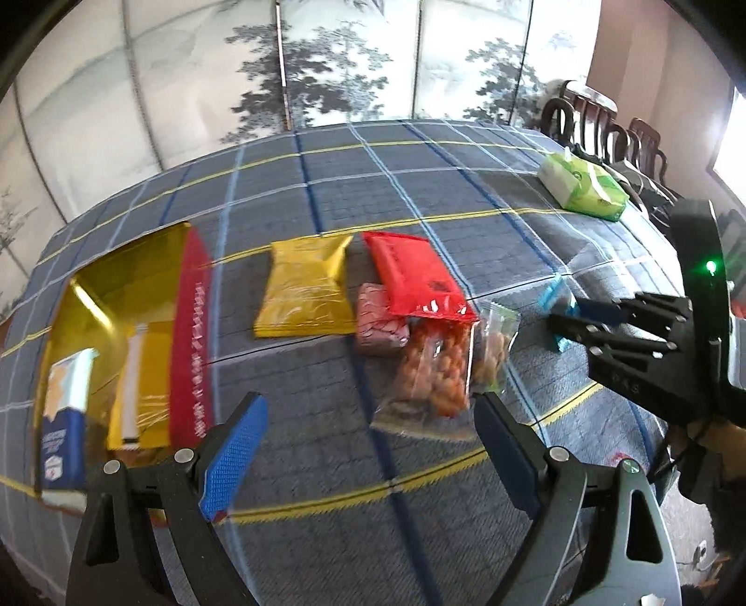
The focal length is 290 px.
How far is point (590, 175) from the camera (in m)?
0.29
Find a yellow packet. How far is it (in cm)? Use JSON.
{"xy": [306, 292], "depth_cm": 20.4}
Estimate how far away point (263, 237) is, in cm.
26.4
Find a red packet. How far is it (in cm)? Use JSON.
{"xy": [415, 275], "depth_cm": 19.7}
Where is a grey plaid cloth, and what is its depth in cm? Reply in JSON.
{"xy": [327, 196], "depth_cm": 30.4}
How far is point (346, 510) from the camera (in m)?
0.13
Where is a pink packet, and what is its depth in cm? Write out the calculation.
Location: (376, 322)
Edges: (356, 318), (404, 319)
Size in pixels = sqrt((404 - 356)^2 + (319 - 318)^2) = 48 px
Actual size ≈ 3.0 cm
Distance = focal length * actual size / size in pixels = 290 * 3.0 / 48 = 18.1 cm
